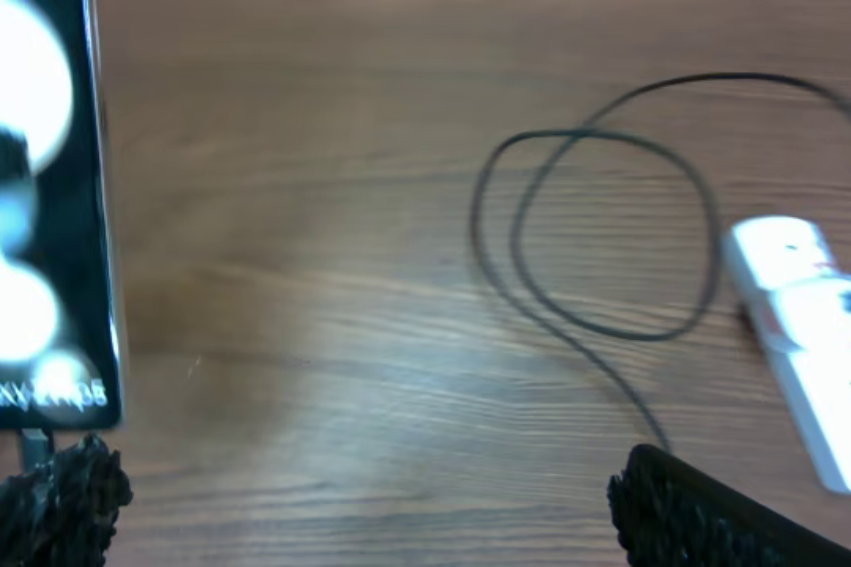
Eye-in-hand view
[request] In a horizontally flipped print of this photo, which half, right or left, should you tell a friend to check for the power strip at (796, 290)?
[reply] left
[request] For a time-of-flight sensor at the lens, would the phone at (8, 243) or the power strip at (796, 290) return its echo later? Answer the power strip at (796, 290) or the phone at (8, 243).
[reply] the power strip
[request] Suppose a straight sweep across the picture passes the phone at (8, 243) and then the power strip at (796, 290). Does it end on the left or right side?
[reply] right
